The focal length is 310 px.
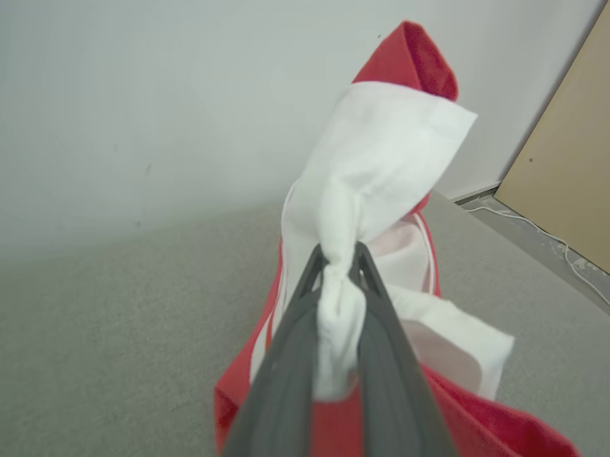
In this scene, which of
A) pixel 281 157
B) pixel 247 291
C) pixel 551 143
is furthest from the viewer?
pixel 551 143

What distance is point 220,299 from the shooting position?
272 mm

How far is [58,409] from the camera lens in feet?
0.637

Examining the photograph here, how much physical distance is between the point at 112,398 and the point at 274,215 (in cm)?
23.6

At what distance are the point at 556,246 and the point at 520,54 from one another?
0.732 meters

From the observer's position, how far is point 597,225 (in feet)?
3.163

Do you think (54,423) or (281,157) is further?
(281,157)

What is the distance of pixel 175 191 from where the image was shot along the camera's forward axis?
18.54 inches

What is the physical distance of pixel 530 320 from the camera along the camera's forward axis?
316 millimetres

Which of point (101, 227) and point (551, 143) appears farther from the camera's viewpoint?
point (551, 143)

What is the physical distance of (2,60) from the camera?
0.950ft

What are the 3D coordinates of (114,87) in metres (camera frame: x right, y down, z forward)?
(-0.212, -0.158, 0.352)

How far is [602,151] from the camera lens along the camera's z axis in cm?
89.1

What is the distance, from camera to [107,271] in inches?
11.34

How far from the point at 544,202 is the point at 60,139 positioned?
1385 millimetres

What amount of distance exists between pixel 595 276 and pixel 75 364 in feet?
4.529

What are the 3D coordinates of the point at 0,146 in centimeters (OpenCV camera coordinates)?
(-31.6, -8.5, 33.0)
